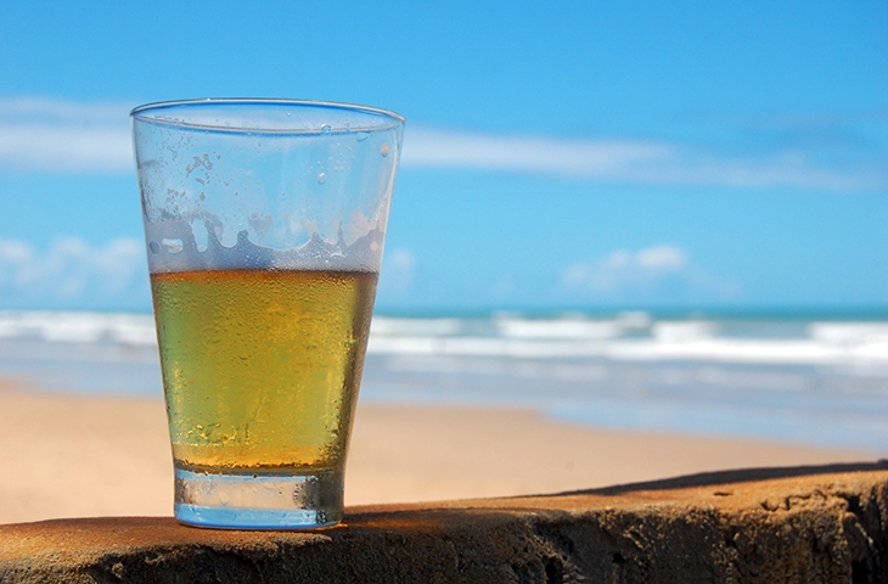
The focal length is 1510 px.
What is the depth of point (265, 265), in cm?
45.9
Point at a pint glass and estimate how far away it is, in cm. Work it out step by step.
Location: (263, 293)
Endpoints: (256, 527), (267, 100)
Apparent size = √((267 − 256)² + (527 − 100)²) = 427 px
Physical size ≈ 13.0 cm
Distance = focal length × physical size / apparent size = 1510 × 13.0 / 427 = 46.0 cm
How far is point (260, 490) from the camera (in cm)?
45.5
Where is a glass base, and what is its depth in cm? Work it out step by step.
Location: (259, 500)
Endpoints: (175, 499), (342, 500)
Apparent size = √((342 − 175)² + (500 − 499)²) = 167 px
Physical size ≈ 5.1 cm
Distance = focal length × physical size / apparent size = 1510 × 5.1 / 167 = 46.1 cm
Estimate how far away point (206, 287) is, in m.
0.462
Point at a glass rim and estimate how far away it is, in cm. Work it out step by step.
Location: (226, 102)
Endpoints: (129, 112), (404, 119)
Apparent size = √((404 − 129)² + (119 − 112)²) = 275 px
Physical size ≈ 8.5 cm
Distance = focal length × physical size / apparent size = 1510 × 8.5 / 275 = 46.7 cm
